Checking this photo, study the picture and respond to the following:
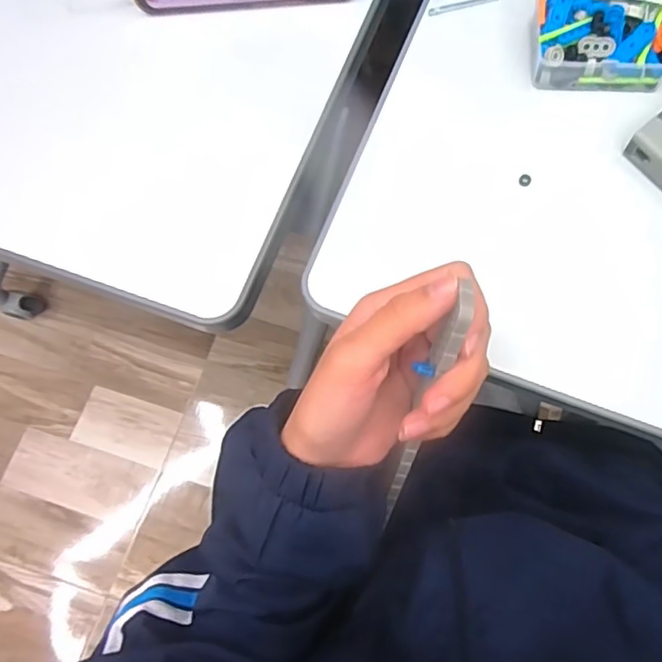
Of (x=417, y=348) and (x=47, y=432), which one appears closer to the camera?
(x=417, y=348)

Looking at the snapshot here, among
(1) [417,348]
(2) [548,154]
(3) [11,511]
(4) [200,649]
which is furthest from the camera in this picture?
(3) [11,511]

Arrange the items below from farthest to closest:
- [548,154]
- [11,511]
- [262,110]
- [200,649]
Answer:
1. [11,511]
2. [262,110]
3. [548,154]
4. [200,649]

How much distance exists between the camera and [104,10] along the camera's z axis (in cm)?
47.7

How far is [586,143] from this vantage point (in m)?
0.37

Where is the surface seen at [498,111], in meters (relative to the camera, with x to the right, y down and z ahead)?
(0.122, -0.158, 0.391)

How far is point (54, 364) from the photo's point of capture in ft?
3.45

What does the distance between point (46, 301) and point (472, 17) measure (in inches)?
36.10

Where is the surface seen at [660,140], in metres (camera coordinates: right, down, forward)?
(0.217, -0.125, 0.343)

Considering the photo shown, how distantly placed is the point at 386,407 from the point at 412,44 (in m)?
0.28

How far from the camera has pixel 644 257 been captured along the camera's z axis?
34.9cm

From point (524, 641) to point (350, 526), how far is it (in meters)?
0.11

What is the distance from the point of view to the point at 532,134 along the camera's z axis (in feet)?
1.25

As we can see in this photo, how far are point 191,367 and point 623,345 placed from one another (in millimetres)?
810

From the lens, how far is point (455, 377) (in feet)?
0.78

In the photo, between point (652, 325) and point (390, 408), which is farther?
point (652, 325)

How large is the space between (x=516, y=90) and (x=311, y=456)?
11.85 inches

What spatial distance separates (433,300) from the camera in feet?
0.76

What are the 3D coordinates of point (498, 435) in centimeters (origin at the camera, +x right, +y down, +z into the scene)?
(13.3, 8.2, 42.7)

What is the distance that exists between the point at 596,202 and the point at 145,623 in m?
0.39

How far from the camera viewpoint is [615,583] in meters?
0.28

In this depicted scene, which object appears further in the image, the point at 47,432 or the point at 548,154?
the point at 47,432

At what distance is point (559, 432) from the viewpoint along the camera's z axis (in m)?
0.43
